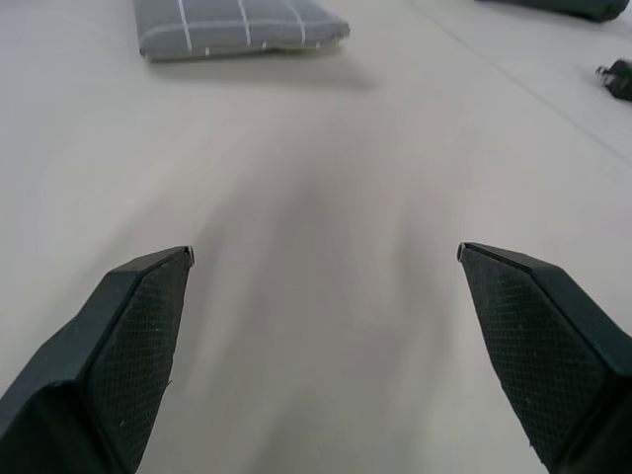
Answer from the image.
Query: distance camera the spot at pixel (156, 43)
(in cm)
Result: Roughly 22.0 cm.
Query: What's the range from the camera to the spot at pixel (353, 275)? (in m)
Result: That's 0.158 m.
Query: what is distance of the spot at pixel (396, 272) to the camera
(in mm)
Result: The camera is 162 mm from the spot at pixel (396, 272).
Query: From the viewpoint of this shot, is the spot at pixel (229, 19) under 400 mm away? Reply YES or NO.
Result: YES.
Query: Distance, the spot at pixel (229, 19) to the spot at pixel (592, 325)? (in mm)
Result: It comes to 243 mm.
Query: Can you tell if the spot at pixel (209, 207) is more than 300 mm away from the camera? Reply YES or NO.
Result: NO.
